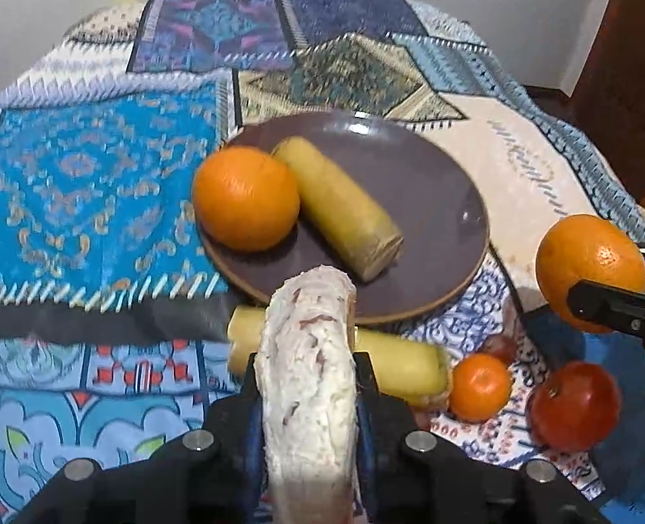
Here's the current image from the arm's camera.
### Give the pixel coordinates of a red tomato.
(576, 406)

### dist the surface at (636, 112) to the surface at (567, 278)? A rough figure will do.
Just about 203 cm.

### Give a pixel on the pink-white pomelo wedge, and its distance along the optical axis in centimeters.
(311, 429), 8 cm

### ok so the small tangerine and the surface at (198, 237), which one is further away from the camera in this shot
The surface at (198, 237).

